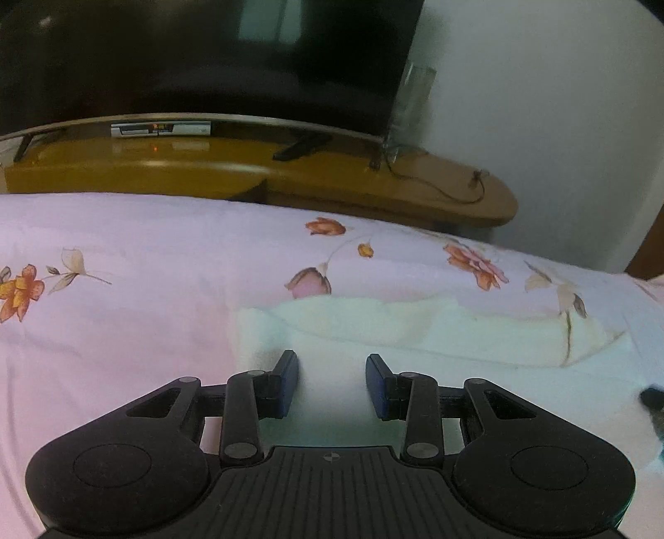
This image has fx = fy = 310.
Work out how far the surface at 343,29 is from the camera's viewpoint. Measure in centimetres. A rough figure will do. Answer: 46cm
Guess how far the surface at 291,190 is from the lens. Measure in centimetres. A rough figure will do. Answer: 53cm
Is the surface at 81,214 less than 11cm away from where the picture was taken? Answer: no
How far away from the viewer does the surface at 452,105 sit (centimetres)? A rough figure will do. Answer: 79cm
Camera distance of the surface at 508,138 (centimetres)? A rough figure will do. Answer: 84cm
